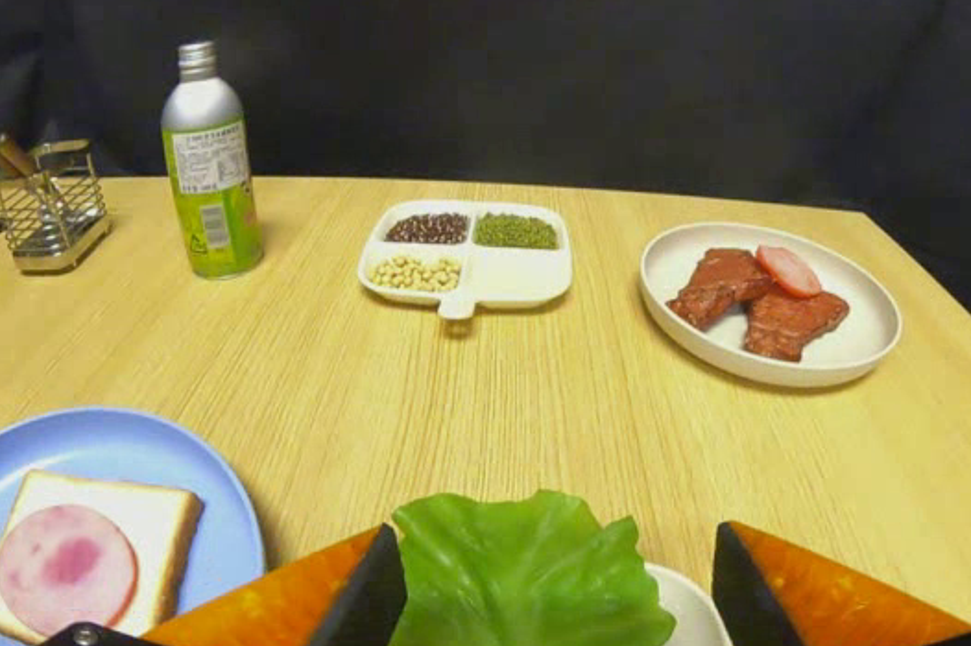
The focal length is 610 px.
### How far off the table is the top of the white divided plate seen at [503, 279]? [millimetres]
18

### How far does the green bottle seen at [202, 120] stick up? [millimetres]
192

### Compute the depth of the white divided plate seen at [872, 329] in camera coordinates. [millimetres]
423

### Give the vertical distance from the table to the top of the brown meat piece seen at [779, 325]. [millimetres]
22

